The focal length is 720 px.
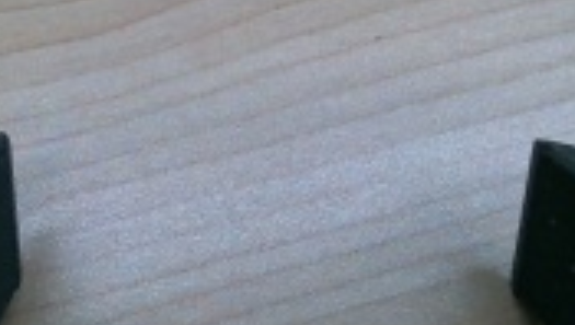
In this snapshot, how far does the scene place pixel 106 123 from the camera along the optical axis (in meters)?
0.12

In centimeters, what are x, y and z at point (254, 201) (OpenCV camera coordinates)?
(-0.6, 0.6, 11.8)

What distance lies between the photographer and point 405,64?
0.436 feet

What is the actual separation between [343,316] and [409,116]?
38mm

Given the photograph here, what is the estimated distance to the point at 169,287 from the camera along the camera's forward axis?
0.11m

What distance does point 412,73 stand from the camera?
0.13m

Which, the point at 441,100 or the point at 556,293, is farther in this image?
the point at 441,100

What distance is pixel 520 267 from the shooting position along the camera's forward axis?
0.11m

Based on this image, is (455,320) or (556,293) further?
(455,320)

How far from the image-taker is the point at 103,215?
113 mm

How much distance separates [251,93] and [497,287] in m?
0.05

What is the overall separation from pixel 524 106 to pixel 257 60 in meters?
0.05

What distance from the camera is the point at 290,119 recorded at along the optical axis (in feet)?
0.41

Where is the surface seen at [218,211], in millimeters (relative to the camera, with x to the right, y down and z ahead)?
(-12, 8, 116)

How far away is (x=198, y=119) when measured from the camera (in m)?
0.12

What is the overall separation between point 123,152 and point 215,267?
0.03 m

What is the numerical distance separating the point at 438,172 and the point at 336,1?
1.51 inches

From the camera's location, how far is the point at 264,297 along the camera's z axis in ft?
0.36

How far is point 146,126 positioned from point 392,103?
0.143 ft

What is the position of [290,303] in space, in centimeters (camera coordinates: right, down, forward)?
(0.0, 2.2, 11.1)
